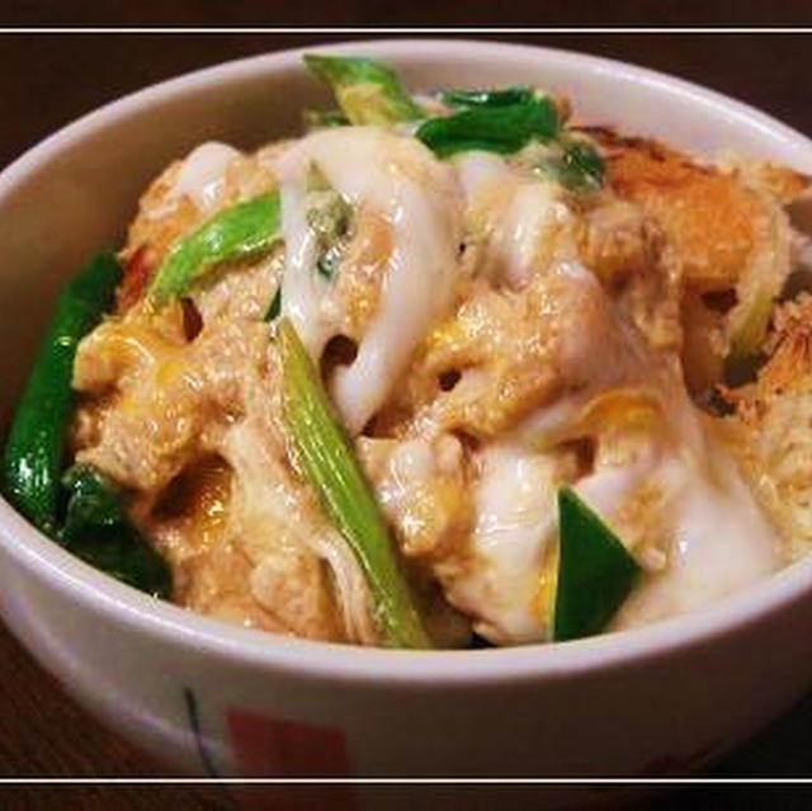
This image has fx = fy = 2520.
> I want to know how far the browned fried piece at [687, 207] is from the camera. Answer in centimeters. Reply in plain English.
Along the camera's viewing axis, the browned fried piece at [687, 207] is 43.9cm out.
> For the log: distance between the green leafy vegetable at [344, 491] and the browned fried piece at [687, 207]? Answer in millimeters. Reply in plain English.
The segment joining the green leafy vegetable at [344, 491] and the browned fried piece at [687, 207] has a length of 93mm.
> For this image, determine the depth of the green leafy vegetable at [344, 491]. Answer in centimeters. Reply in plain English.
The camera sees the green leafy vegetable at [344, 491] at a depth of 38.4cm.
